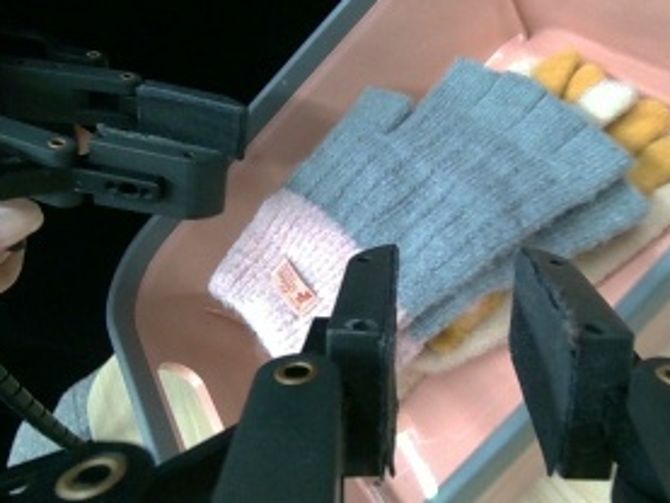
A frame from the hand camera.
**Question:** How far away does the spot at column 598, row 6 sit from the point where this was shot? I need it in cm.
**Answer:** 23.1

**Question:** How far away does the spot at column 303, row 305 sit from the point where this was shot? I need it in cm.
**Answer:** 19.1

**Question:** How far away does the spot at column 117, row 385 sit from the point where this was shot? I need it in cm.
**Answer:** 37.8

